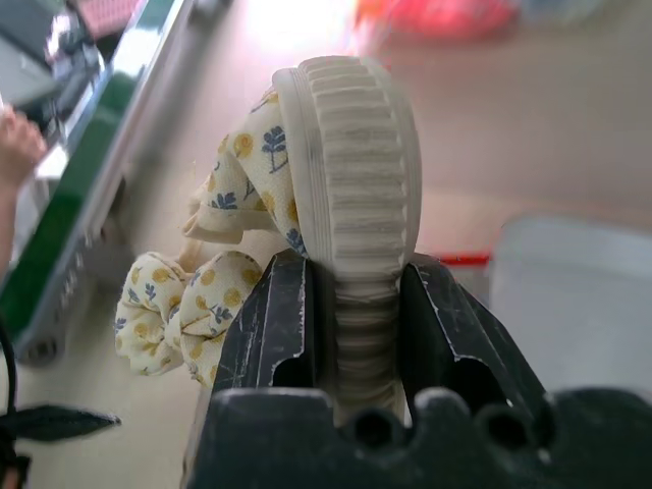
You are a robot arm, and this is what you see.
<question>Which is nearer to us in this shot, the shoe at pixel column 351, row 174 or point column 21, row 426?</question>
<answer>the shoe at pixel column 351, row 174</answer>
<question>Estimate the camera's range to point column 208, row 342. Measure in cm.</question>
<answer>11.1 centimeters</answer>
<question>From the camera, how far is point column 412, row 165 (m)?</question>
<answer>0.076 meters</answer>
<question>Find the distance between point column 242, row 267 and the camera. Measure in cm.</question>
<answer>10.7 centimeters</answer>
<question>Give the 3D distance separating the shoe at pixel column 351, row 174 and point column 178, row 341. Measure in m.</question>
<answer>0.081 meters</answer>
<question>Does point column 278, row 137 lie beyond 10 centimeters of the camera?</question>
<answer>nope</answer>
